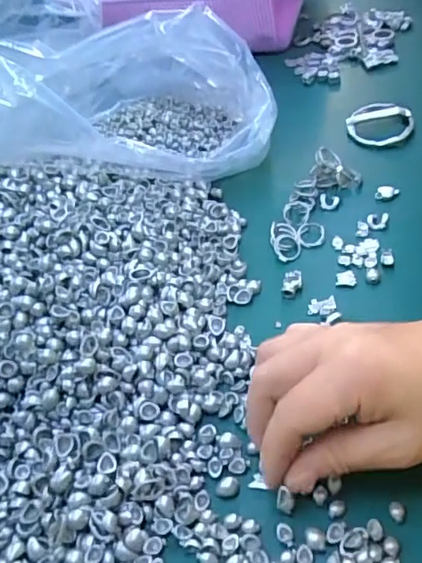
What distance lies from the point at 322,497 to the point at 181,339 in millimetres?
125

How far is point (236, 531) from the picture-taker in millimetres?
274

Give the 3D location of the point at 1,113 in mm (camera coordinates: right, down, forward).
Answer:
(-153, -124, 415)

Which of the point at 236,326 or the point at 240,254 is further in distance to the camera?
the point at 240,254

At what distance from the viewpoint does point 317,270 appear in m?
0.39

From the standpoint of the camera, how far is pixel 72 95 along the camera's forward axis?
49.4cm

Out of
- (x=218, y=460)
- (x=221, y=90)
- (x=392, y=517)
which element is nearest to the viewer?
(x=392, y=517)

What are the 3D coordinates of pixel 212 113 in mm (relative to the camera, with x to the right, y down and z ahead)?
(2, -165, 536)

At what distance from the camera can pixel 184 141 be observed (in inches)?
19.71

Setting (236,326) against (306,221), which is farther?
(306,221)

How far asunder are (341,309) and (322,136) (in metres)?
0.22

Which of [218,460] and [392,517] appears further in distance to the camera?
[218,460]

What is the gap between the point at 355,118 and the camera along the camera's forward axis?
48.9 centimetres

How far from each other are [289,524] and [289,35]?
1.699 feet

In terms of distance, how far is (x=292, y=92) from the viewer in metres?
0.56

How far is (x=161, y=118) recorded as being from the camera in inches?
20.60

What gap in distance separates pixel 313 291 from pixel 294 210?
85 mm

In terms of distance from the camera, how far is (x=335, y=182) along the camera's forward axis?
0.44 meters

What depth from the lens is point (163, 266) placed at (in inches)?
15.26

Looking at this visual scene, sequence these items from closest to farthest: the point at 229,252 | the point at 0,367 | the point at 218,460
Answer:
the point at 218,460 < the point at 0,367 < the point at 229,252

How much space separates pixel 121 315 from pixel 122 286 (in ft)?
0.07

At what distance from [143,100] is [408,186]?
275 mm

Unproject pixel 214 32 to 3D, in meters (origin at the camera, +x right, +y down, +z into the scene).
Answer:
(0.004, -0.211, 0.461)
